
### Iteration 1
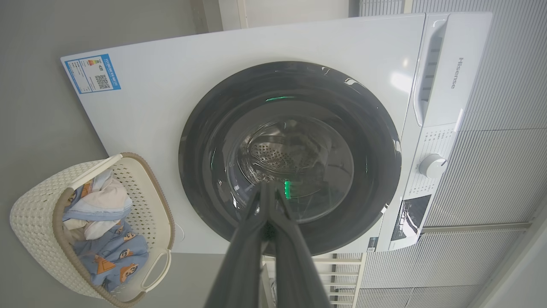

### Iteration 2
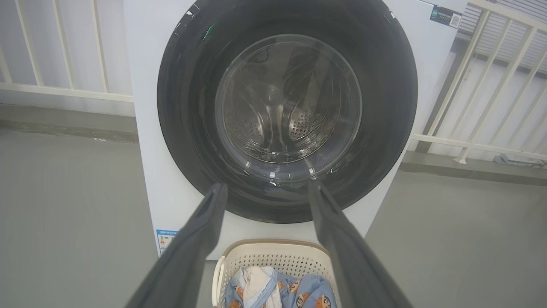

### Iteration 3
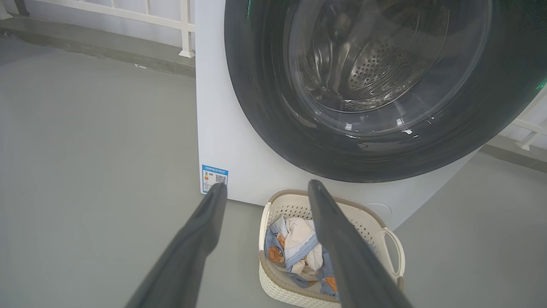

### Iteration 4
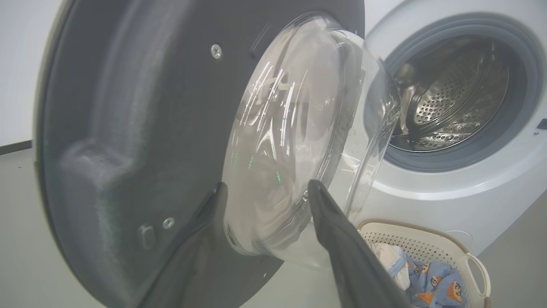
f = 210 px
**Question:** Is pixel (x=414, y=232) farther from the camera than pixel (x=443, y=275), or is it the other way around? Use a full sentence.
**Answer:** In terms of distance to the camera, between pixel (x=414, y=232) and pixel (x=443, y=275) the larger belongs to pixel (x=414, y=232).

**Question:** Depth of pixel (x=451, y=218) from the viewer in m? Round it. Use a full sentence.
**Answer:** The picture puts pixel (x=451, y=218) at a depth of 0.57 m.

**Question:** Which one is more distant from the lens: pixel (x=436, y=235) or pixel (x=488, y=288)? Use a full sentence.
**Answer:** Out of pixel (x=436, y=235) and pixel (x=488, y=288), the one further from the camera is pixel (x=436, y=235).

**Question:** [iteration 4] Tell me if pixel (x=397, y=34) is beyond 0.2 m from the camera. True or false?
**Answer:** true

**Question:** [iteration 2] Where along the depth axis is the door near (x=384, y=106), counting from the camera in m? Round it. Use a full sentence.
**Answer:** The distance from the camera to the door near (x=384, y=106) comes out to 0.40 m.

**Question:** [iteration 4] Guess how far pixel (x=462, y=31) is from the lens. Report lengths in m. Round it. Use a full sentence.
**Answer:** The z-distance from the camera to pixel (x=462, y=31) is 0.36 m.

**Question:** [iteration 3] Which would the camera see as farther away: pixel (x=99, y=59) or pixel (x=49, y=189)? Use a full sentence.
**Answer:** Ranking pixel (x=99, y=59) and pixel (x=49, y=189) by depth, the farther comes out as pixel (x=99, y=59).

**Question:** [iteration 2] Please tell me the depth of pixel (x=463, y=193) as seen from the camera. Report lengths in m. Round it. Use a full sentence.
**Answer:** Looking through the camera, pixel (x=463, y=193) is about 1.28 m away.

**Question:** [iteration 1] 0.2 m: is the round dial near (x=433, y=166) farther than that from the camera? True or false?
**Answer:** true

